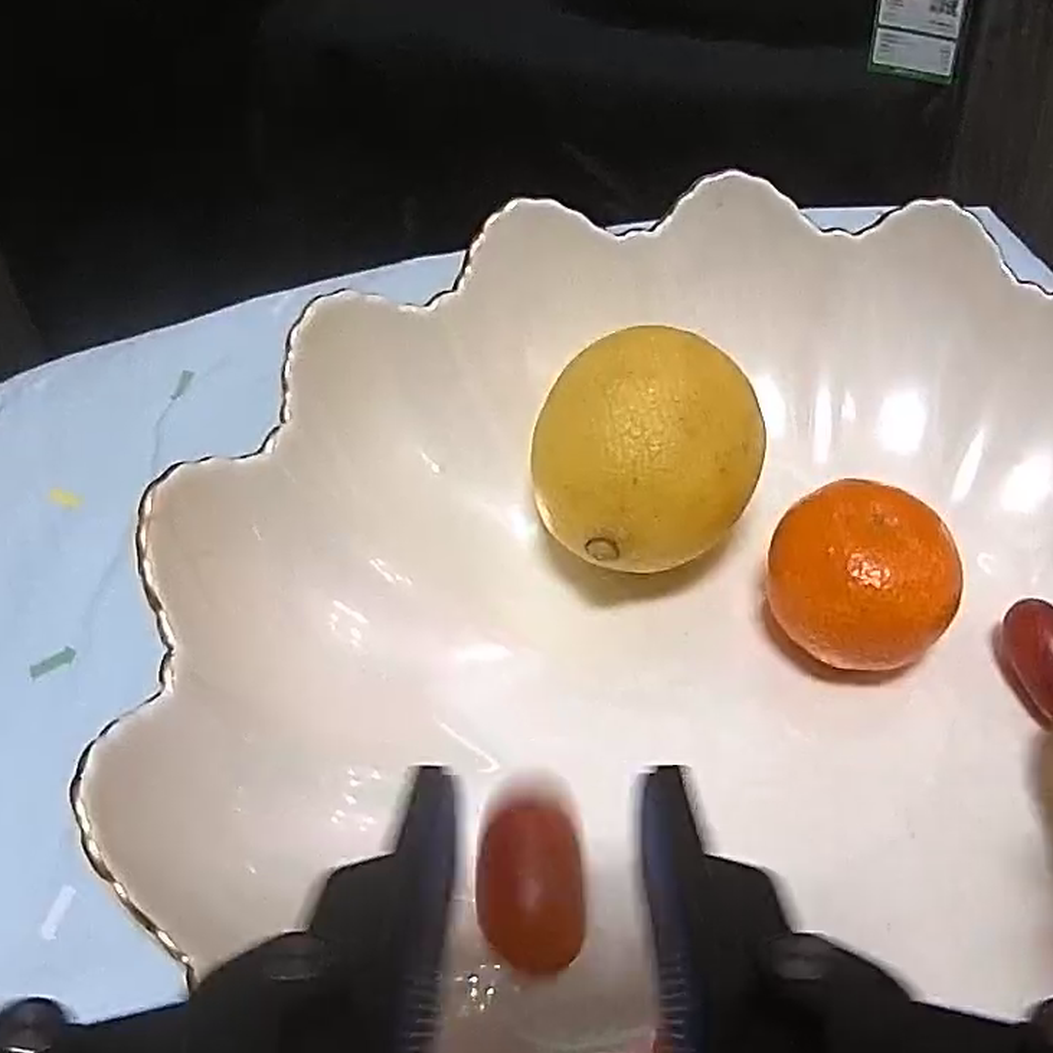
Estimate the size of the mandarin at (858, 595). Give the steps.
Actual size ≈ 4.3 cm
Edge pixels: (837, 673), (889, 485)
Size in pixels = √((889 - 837)² + (673 - 485)²) = 195 px
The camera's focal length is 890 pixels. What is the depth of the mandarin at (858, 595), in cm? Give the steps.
Distance = focal length · actual size / size in pixels = 890 · 4.3 / 195 = 19.6 cm
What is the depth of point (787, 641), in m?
0.206
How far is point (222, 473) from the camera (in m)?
0.169
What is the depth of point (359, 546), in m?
0.192
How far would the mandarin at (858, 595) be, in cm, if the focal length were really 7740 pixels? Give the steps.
Distance = focal length · actual size / size in pixels = 7740 · 4.3 / 195 = 170.7 cm
